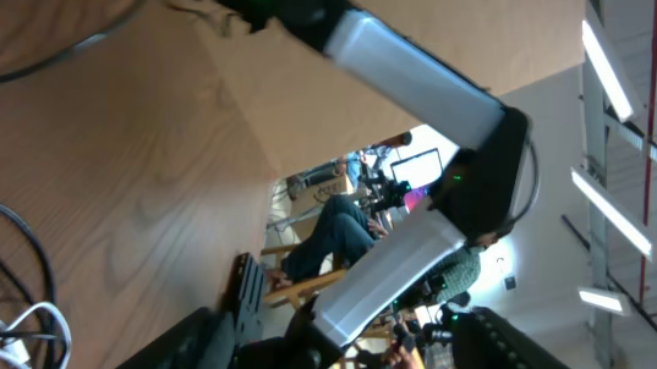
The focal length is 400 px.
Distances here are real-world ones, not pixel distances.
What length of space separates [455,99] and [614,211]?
3938 mm

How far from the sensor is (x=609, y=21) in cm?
283.8

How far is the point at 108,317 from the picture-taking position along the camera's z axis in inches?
15.27

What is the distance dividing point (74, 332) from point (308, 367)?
24.6 cm

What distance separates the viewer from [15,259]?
32.3 centimetres

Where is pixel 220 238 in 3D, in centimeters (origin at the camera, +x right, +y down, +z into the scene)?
(-17.2, 8.7, 64.4)

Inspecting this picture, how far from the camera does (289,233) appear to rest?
9.524ft

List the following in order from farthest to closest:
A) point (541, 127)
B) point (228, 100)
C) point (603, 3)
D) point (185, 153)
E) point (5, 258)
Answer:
point (541, 127)
point (603, 3)
point (228, 100)
point (185, 153)
point (5, 258)

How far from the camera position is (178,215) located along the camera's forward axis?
552 mm

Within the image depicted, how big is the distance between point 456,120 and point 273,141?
63.9 centimetres

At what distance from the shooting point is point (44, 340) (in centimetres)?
32.3

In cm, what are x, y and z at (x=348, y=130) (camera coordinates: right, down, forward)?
(4.8, -13.1, 96.1)

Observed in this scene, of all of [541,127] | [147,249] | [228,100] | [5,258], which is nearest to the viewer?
[5,258]

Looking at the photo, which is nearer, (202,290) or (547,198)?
(202,290)

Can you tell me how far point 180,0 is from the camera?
0.793 meters

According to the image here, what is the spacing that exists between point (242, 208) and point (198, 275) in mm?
222

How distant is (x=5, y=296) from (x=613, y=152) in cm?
438.3

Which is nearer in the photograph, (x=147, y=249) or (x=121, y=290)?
(x=121, y=290)

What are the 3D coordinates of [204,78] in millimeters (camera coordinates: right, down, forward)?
(-241, -207, 789)

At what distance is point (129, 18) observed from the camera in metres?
0.603

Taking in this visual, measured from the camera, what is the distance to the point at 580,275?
467.1 cm

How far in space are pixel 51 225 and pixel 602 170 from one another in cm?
446.6

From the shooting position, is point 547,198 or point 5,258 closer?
point 5,258
